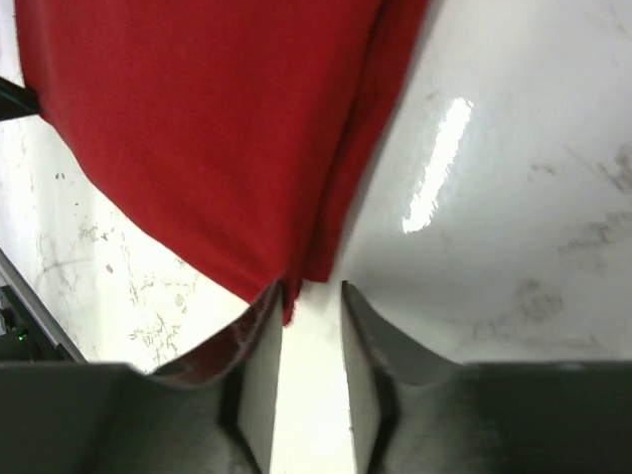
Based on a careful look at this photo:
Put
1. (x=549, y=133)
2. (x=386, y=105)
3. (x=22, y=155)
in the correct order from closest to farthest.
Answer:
(x=549, y=133) < (x=386, y=105) < (x=22, y=155)

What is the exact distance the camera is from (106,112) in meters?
0.195

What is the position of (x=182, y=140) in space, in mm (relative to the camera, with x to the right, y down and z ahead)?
(-57, -41, 167)

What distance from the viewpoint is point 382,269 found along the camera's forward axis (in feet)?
0.468

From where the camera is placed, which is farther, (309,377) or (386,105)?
(309,377)

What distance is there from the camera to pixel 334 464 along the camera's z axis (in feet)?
0.607

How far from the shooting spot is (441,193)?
12.3 cm

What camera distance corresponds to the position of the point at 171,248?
7.98 inches

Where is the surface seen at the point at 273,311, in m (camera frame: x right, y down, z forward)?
(-0.013, 0.023, 0.119)

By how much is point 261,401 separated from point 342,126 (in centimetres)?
8.8

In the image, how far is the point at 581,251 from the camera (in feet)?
0.337

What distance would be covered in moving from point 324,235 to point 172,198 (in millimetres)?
79

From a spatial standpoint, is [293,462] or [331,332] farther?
[293,462]

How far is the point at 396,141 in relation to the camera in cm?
12.8

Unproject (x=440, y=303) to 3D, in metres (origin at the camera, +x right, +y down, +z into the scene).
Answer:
(0.042, 0.022, 0.132)

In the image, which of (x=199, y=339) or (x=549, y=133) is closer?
(x=549, y=133)

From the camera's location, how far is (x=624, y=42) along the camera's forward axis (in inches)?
3.49

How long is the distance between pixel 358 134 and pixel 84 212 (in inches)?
10.06

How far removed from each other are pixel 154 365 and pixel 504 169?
0.269 m

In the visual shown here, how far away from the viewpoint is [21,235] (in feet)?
1.367

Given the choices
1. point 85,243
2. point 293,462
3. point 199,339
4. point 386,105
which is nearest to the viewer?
point 386,105

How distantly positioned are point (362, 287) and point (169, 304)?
5.88 inches

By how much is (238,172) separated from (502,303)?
0.105 metres
